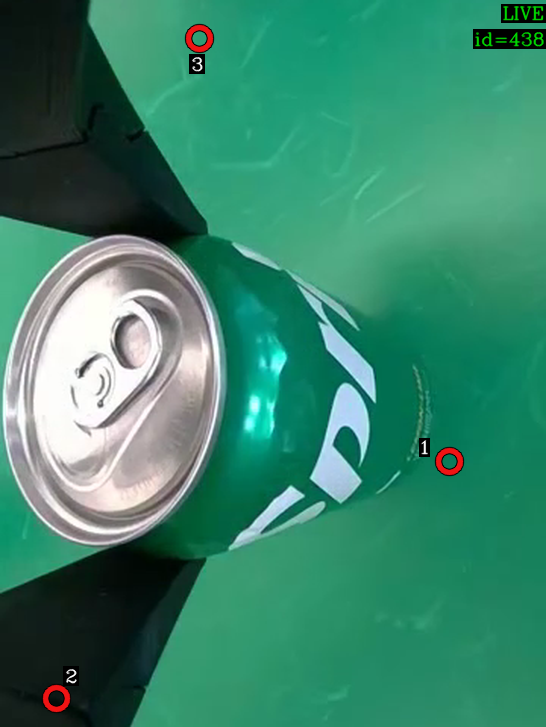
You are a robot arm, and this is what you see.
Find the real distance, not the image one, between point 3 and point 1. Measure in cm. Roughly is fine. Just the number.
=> 21
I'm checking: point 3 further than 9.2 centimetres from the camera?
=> yes
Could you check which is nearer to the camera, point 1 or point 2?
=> point 2
